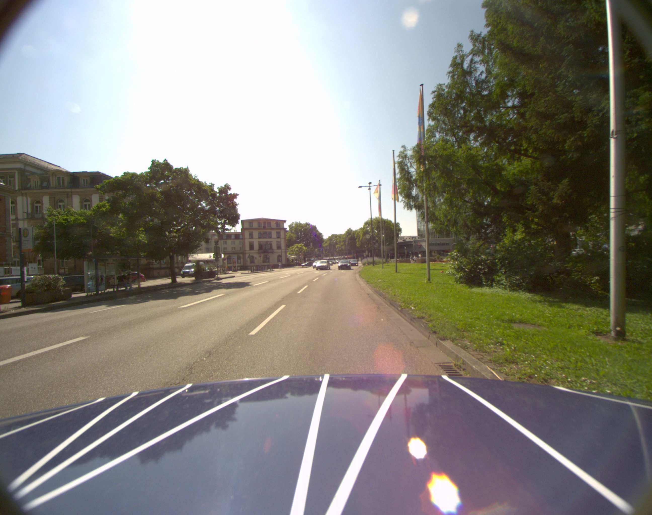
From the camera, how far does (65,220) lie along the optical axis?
2857 cm

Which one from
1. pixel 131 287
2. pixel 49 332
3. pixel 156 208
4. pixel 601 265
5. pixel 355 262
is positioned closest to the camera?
pixel 49 332

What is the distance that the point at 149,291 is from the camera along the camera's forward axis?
15421mm

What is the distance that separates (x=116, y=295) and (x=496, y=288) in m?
19.7

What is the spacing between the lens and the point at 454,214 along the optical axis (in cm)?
992

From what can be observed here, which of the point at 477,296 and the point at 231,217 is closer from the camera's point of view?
the point at 477,296

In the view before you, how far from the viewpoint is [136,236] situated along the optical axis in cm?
2143

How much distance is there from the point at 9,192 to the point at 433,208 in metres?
42.3

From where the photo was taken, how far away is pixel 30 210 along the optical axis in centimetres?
3790

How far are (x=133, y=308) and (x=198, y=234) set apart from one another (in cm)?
1365

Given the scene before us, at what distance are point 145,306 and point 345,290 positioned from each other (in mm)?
9121

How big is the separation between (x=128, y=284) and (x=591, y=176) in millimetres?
23011

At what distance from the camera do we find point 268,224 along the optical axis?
76557 millimetres

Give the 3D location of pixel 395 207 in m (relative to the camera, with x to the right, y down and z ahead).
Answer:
(5.57, -4.26, 18.69)

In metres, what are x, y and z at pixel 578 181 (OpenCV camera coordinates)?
(7.06, -2.21, 6.43)

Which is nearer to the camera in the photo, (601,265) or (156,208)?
(601,265)

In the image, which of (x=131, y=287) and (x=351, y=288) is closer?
(x=351, y=288)

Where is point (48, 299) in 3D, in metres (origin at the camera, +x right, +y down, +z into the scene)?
(-13.50, 1.89, 11.09)

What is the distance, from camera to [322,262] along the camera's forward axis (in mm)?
36288

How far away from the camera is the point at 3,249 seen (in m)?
23.6

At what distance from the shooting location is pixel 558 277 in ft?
29.1

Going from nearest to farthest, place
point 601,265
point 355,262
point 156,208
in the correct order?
point 601,265 → point 156,208 → point 355,262

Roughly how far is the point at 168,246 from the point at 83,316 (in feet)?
40.3
